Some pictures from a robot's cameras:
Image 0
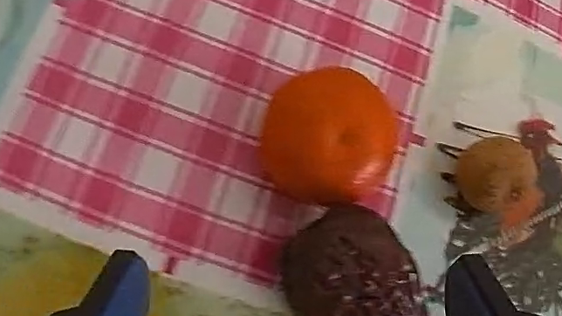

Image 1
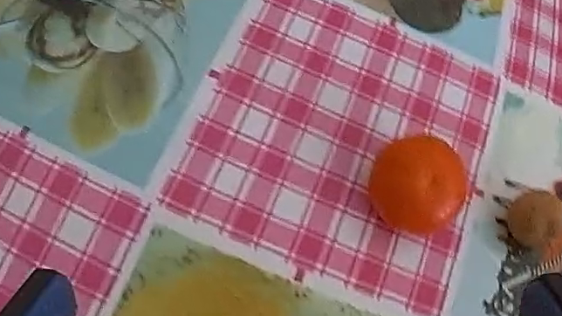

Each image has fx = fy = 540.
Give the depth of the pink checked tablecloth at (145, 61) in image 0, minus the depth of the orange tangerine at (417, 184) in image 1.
-3.1 centimetres.
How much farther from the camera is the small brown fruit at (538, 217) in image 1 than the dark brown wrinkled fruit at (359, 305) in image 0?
8.0 centimetres.
